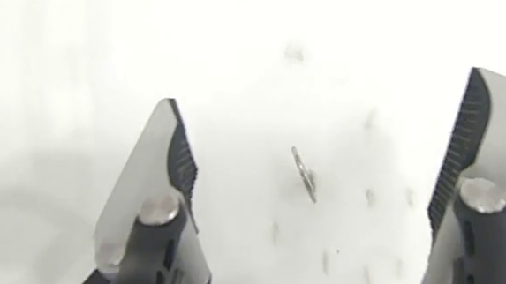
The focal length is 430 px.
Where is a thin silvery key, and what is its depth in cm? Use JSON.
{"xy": [303, 174], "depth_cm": 15.6}
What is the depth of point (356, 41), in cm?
16.9
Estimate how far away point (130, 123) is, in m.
0.148
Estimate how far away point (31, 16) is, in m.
0.148
